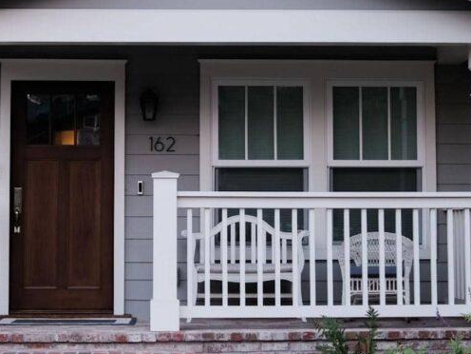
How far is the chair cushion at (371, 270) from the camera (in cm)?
753.1
